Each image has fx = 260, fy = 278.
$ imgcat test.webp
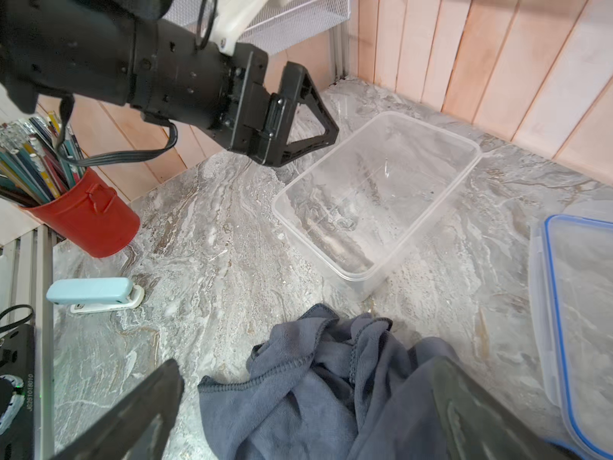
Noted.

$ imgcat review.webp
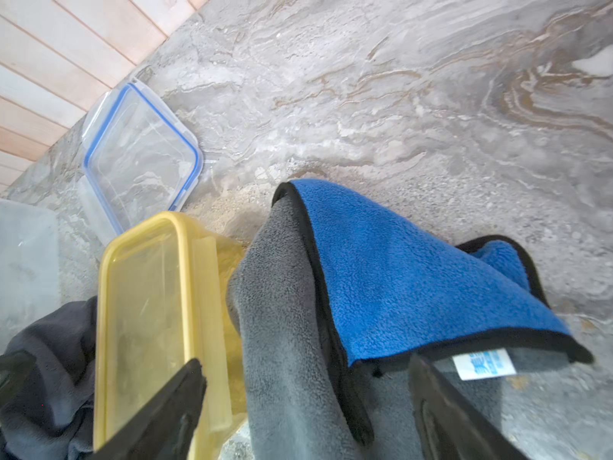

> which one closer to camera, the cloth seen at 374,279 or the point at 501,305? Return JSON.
{"value": "point at 501,305"}
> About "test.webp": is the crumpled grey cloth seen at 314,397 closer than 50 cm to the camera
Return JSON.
{"value": true}
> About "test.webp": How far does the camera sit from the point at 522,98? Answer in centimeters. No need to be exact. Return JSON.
{"value_cm": 41}
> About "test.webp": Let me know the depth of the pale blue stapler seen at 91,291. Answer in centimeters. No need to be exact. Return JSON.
{"value_cm": 34}
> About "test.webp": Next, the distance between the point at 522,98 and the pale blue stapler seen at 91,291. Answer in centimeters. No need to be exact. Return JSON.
{"value_cm": 69}
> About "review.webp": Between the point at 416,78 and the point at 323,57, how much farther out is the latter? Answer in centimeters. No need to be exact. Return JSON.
{"value_cm": 4}
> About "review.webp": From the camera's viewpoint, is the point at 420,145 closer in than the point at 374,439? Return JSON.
{"value": false}
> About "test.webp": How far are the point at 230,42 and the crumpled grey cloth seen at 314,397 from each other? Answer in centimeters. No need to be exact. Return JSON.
{"value_cm": 26}
